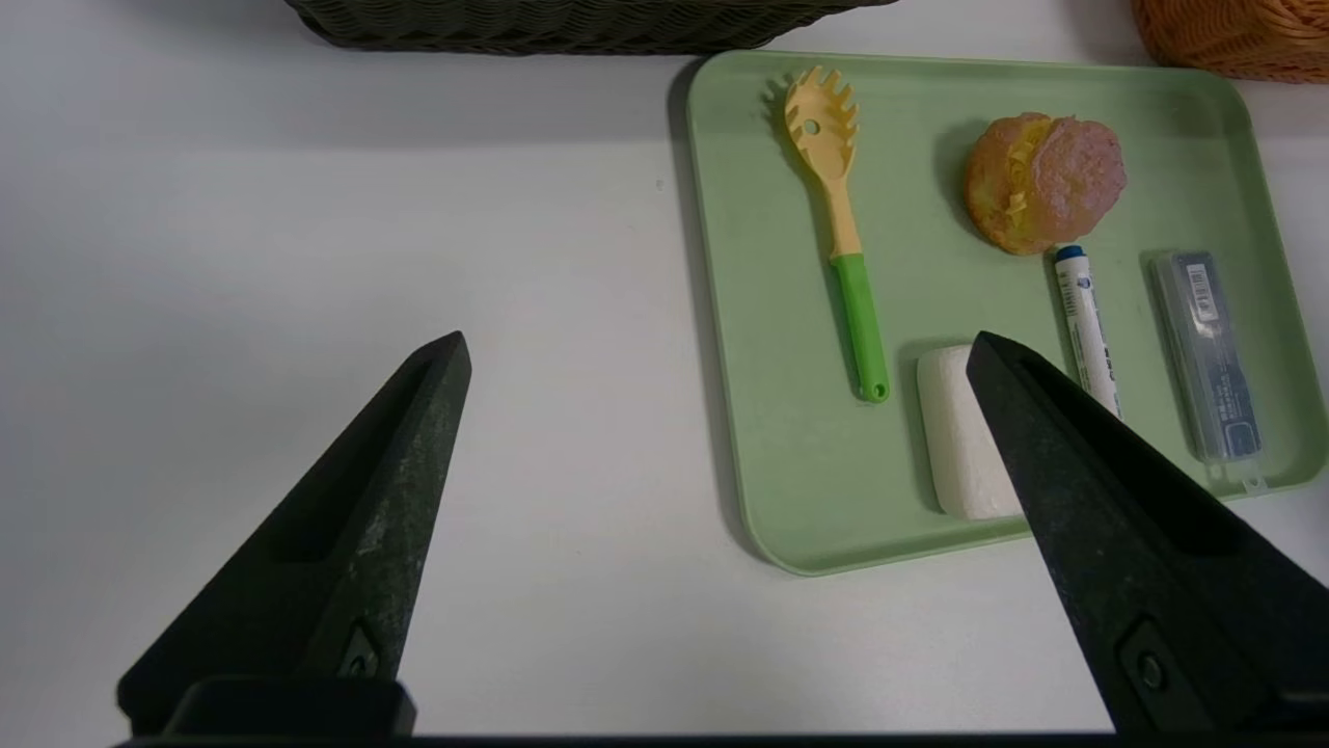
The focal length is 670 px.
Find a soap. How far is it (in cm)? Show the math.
Position in the image: (976, 491)
Edge pixels: (931, 351), (984, 518)
Size in pixels = √((984 - 931)² + (518 - 351)²) = 175 px
Real size ≈ 8.6 cm
Distance = focal length × real size / size in pixels = 670 × 8.6 / 175 = 32.9 cm
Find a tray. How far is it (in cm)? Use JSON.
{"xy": [837, 497], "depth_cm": 33.4}
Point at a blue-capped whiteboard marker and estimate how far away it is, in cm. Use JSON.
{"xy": [1073, 263], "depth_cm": 37.4}
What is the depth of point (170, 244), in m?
0.288
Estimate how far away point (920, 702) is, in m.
0.329
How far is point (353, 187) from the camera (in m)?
0.309
